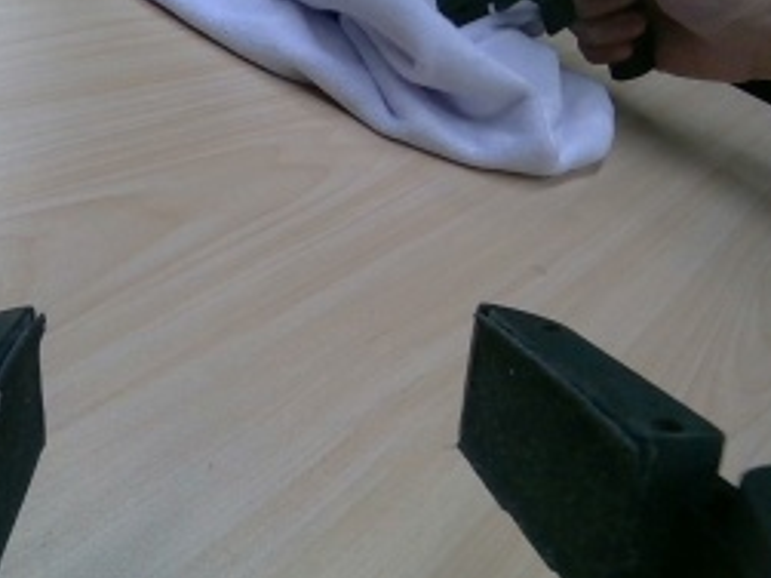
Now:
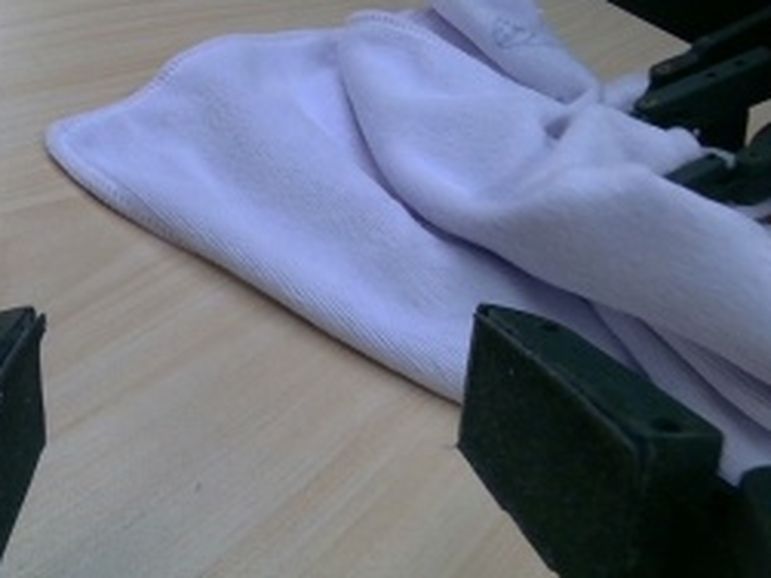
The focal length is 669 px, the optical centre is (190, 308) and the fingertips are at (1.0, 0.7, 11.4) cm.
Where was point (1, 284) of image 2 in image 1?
[27, 277]
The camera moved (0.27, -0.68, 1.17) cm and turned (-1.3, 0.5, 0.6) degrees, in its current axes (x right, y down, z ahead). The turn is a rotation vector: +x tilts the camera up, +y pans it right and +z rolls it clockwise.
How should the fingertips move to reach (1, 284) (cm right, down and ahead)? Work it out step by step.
Match in image 1: (27, 277)
Lens distortion: small
With the camera's turn undone = (27, 277) rotated by (1.3, -0.5, -0.6) degrees = (20, 263)
Shift in y = 263 - 284 = -21 px
Pixels from centre = 263 - 308 = -45 px
Depth = (focal length * move down - pixels from centre * move ahead) / shift = (669 * (-0.68) - (-45) * 1.17) / (-21) = (-454.92 - (-52.65)) / (-21) = -402.27 / (-21) = 19.2 cm
Right of the camera = (x - centre x) * depth / focal length = (1 - 190) * 19.2 / 669 = -5.4 cm
Down from the camera = (y - centre y) * depth / focal length = (284 - 308) * 19.2 / 669 = -0.7 cm
From the fingertips = (right, down, depth) - fingertips = (-5.4, -0.7, 19.2) - (1.0, 0.7, 11.4) = (-6.4, -1.4, 7.8) cm
If I closed now, would that point be between the fingertips? no
